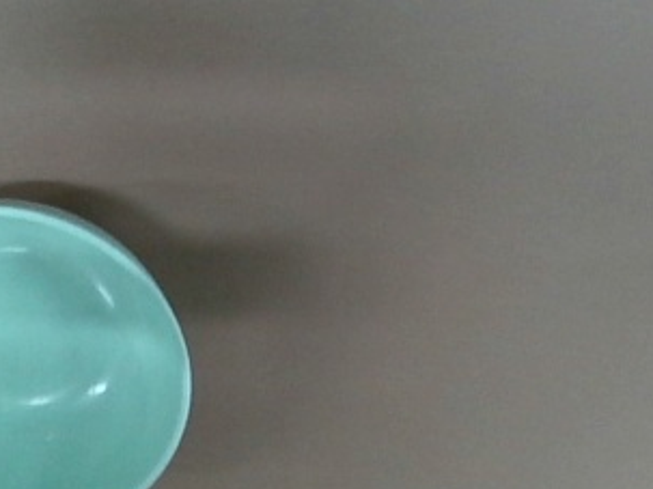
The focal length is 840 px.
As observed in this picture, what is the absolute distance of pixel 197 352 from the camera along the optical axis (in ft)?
1.129

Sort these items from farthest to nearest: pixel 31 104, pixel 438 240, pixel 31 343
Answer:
1. pixel 438 240
2. pixel 31 343
3. pixel 31 104

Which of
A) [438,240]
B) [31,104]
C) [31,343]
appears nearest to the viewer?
[31,104]

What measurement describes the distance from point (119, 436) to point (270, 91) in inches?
5.68

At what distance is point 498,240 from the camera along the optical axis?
350 millimetres

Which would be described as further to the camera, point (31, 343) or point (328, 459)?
point (328, 459)

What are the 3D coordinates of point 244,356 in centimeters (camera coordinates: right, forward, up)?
(-3.5, 34.9, -4.7)

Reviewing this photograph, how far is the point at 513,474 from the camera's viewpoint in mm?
397

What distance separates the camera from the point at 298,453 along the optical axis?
371mm

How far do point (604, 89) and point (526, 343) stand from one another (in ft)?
0.357

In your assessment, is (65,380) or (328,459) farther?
(328,459)

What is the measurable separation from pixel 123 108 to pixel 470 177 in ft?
0.449

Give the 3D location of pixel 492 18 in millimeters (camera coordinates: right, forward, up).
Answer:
(59, 316, 82)

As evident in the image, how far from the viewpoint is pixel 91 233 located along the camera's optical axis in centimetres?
26.0

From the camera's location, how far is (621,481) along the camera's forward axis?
409 mm

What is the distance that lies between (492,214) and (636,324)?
3.37 inches

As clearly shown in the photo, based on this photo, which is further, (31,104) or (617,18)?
(617,18)

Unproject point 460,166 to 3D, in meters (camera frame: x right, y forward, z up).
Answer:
(0.050, 0.335, 0.030)

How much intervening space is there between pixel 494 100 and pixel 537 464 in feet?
0.563

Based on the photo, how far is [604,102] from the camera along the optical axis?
1.105ft

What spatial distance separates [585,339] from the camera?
0.376 meters

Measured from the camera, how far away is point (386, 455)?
380 mm

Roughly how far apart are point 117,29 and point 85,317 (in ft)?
0.365
